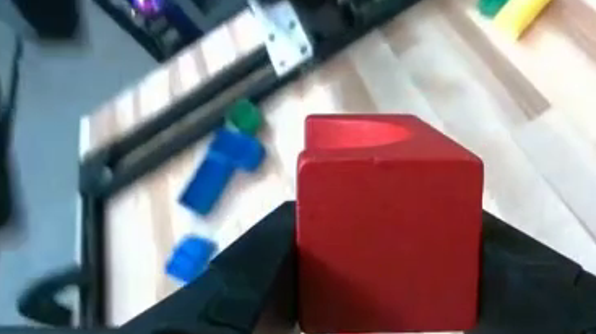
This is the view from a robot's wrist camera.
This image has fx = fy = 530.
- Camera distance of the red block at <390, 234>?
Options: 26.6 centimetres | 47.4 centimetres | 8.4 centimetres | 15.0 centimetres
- 8.4 centimetres
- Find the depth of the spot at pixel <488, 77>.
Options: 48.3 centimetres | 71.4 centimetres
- 48.3 centimetres
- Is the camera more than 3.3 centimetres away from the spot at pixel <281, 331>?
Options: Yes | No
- Yes
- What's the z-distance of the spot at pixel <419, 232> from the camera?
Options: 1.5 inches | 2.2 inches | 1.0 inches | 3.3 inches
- 3.3 inches
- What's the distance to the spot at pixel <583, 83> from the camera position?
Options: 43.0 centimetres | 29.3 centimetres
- 43.0 centimetres
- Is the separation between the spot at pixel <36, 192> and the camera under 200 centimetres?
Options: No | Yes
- No
